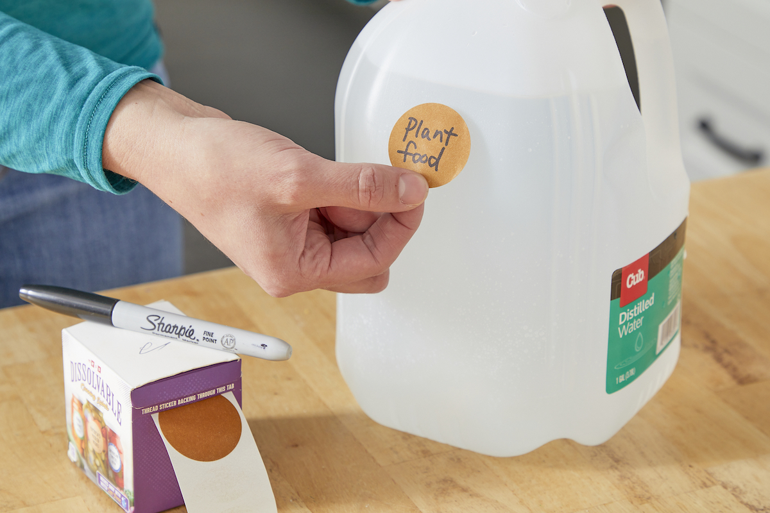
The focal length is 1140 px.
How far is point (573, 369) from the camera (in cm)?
53.8
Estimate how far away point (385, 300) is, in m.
0.556
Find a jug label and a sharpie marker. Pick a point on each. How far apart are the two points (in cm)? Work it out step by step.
Jug label: at (643, 310), depth ≈ 54.7 cm
Sharpie marker: at (154, 322), depth ≈ 52.1 cm
Gap across the image ≈ 23.0 cm
Depth gap = 54.7 - 52.1 = 2.6 cm
Straight-line distance = √(gap across the image² + depth gap²) = √(23.0² + 2.6²) = 23.1 cm
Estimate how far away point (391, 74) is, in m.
0.513
